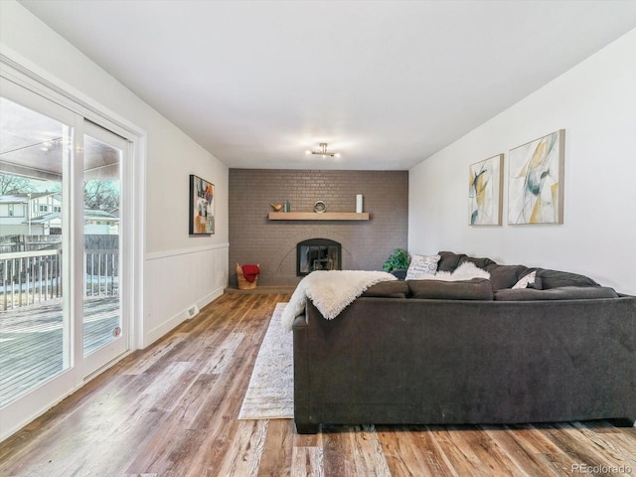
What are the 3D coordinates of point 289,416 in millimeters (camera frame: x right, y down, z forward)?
(-176, 1107, 1853)

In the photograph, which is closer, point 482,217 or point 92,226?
point 92,226

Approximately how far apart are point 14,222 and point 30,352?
2.63 ft

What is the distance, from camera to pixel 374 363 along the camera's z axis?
5.56ft

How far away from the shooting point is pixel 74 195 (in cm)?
212

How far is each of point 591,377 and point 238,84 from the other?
317 centimetres

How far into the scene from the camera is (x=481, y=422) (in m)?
1.72

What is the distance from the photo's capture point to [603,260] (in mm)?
2008

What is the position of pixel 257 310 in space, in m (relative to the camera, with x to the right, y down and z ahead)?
(-0.89, 1.07, 4.43)

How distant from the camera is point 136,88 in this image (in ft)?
8.65

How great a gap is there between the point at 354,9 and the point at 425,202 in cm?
397

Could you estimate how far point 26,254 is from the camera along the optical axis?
5.98ft

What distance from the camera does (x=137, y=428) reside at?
173 cm

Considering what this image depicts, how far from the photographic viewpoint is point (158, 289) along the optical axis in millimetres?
3205

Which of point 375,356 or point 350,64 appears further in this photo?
point 350,64

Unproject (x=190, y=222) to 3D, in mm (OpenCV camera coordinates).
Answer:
(-1723, -221, 4027)

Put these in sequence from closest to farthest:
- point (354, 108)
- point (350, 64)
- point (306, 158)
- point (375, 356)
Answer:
point (375, 356)
point (350, 64)
point (354, 108)
point (306, 158)

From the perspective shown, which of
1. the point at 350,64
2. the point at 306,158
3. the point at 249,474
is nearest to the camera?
the point at 249,474

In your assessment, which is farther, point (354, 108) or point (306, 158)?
point (306, 158)

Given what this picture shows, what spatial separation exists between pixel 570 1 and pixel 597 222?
1366mm

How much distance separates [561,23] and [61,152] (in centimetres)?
328

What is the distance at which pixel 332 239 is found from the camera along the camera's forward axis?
20.2ft

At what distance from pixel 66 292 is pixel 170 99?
1.89 metres
